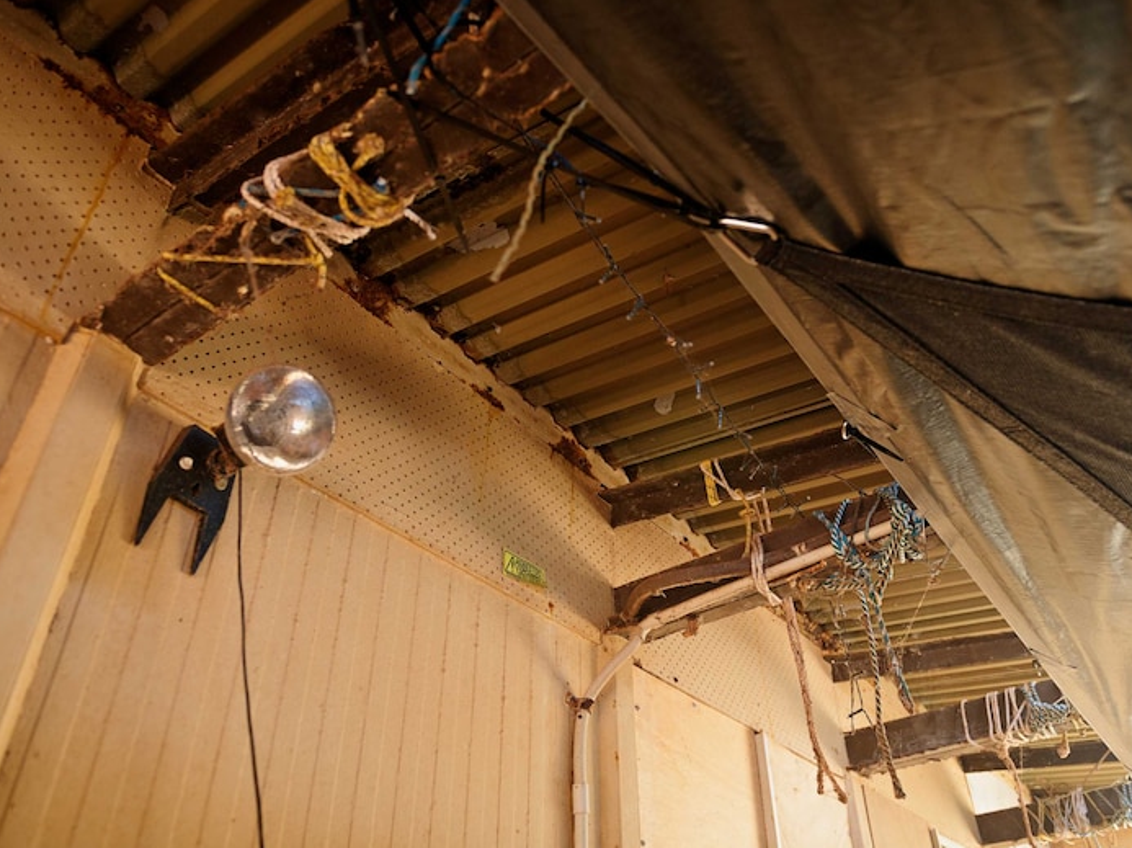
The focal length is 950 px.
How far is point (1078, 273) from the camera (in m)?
0.78
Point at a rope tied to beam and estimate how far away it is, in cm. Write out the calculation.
Pixel: (786, 606)
Endpoints: (721, 463), (842, 799)
Apparent span = √((842 - 721)² + (799 - 463)²) = 357 px
True span ≈ 72.4 cm
Depth = focal length · true span / apparent span = 950 · 72.4 / 357 = 192.7 cm
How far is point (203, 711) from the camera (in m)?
1.15
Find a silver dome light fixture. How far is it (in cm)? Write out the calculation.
Pixel: (242, 440)
Endpoints: (136, 536), (320, 384)
Apparent span = √((320 - 136)² + (536 - 384)²) = 239 px
True span ≈ 28.6 cm
Depth = focal length · true span / apparent span = 950 · 28.6 / 239 = 113.7 cm
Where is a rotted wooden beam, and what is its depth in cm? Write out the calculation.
Pixel: (401, 164)
Endpoints: (116, 337), (538, 53)
Apparent span = √((538 - 116)² + (337 - 53)²) = 509 px
True span ≈ 50.6 cm
Depth = focal length · true span / apparent span = 950 · 50.6 / 509 = 94.4 cm
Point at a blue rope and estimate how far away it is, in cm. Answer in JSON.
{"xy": [440, 40], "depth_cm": 88.3}
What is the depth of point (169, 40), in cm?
133.9
